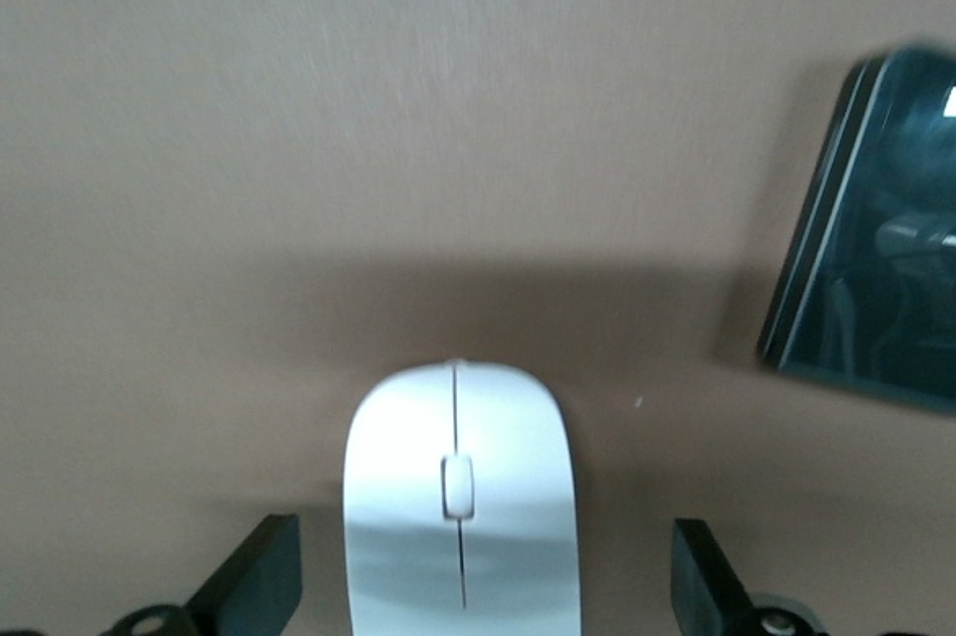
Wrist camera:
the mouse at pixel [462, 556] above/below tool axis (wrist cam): down: 0.3 centimeters
